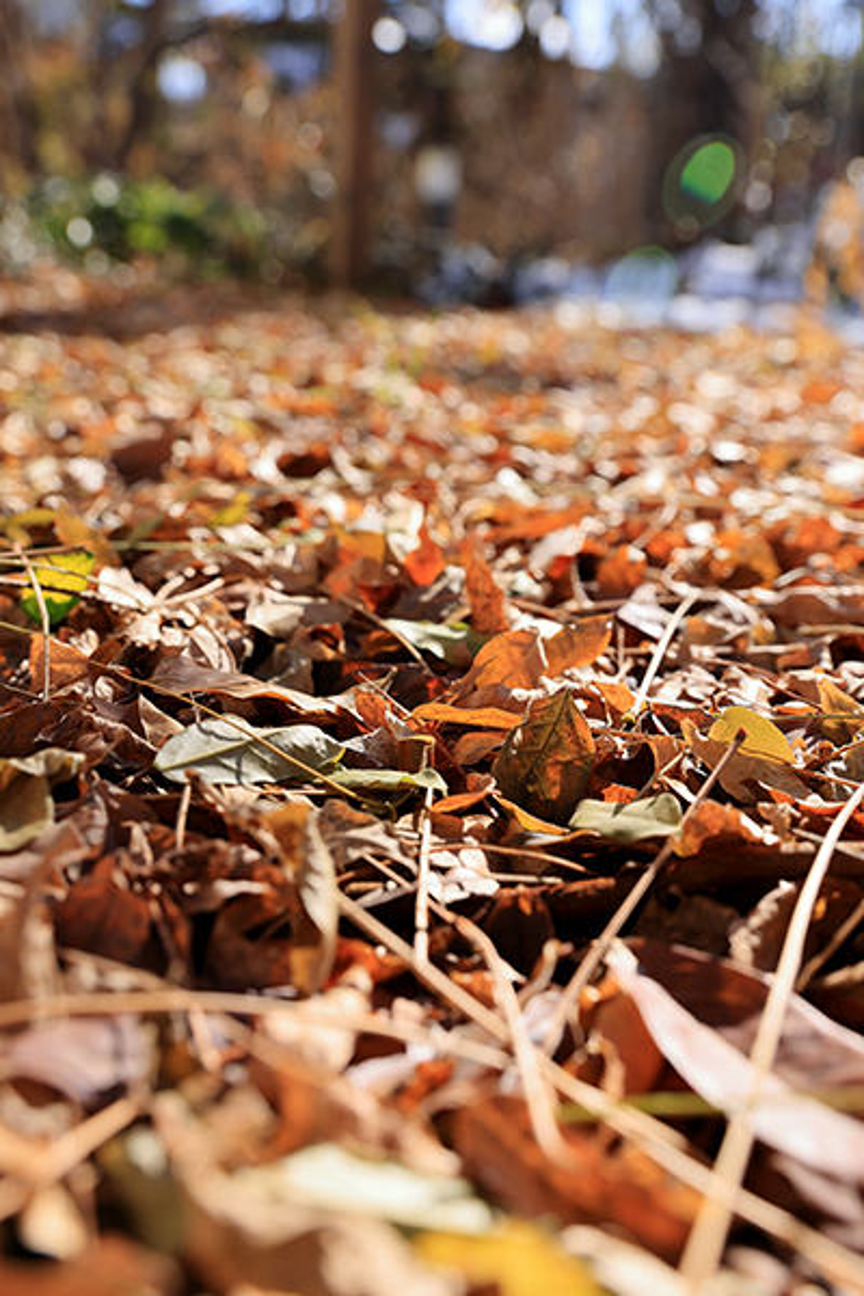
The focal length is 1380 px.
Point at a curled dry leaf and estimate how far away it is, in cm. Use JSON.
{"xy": [547, 759], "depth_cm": 39.4}
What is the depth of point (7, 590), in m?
0.514
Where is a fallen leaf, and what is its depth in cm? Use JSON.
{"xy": [247, 752], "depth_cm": 39.5}
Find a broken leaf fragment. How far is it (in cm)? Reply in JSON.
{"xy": [309, 895], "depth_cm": 33.0}
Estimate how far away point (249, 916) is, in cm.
33.8
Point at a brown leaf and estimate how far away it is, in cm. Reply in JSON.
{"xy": [573, 1182], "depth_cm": 26.6}
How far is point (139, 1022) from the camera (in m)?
0.296
